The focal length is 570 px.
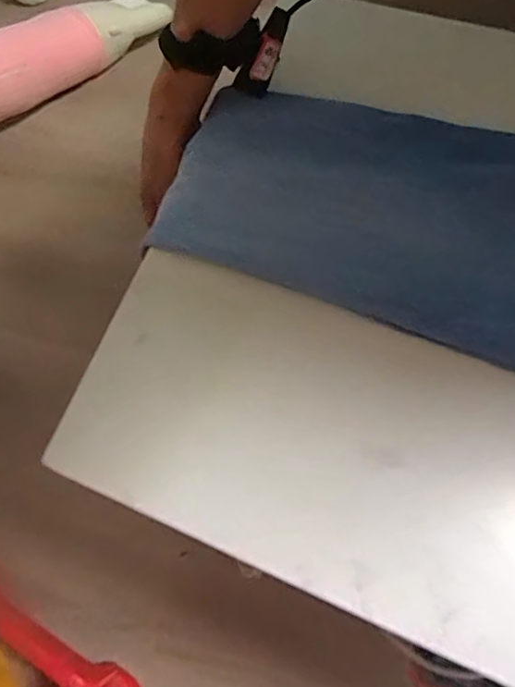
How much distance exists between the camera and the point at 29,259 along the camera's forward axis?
92.5cm

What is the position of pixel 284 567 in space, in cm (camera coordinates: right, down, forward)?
(1.3, 12.2, 36.1)

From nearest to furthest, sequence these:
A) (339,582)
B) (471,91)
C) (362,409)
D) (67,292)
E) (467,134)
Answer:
(339,582) < (362,409) < (467,134) < (471,91) < (67,292)

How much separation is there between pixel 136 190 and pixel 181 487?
70.0 centimetres

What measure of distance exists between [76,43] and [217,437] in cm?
87.2

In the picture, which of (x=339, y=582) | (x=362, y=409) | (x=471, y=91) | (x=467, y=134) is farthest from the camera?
(x=471, y=91)

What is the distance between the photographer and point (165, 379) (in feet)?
1.309

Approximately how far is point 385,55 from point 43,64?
0.694 m

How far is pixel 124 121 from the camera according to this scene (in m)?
1.000

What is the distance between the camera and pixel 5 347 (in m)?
0.881

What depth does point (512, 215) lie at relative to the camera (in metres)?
0.429

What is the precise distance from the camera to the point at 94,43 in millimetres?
953

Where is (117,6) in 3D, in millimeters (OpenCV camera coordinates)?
(-275, -667, 991)

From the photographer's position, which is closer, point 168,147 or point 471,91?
point 168,147

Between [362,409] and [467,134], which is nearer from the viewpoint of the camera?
[362,409]

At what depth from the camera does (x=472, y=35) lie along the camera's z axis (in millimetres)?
498

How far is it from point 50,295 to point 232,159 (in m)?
0.586

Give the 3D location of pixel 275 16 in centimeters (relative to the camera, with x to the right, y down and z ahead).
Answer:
(1.7, -27.3, 43.0)

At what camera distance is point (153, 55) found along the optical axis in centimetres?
104.8

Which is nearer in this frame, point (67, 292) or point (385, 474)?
point (385, 474)

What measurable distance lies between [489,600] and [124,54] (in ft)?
3.517

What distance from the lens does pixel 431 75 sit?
0.516 metres

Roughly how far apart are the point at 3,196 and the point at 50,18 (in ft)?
1.139
